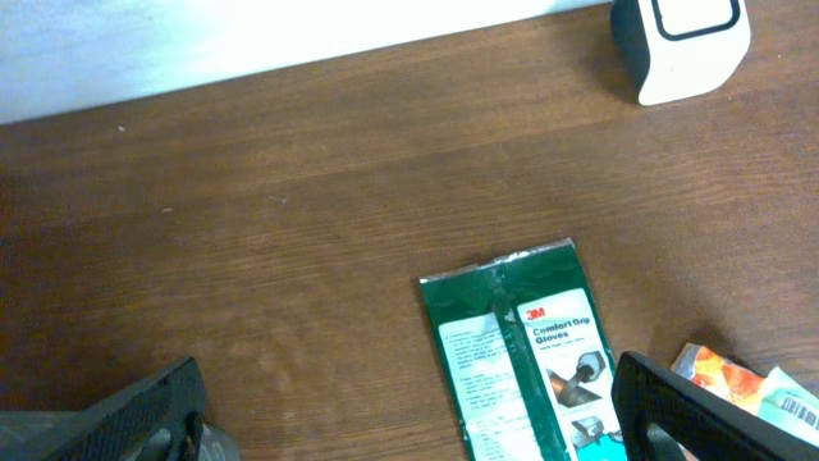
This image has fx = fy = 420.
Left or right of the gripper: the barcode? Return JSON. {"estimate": "right"}
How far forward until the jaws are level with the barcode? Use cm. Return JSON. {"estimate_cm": 14.6}
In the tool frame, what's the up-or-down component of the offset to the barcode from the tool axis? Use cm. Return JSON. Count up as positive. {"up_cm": -17.6}
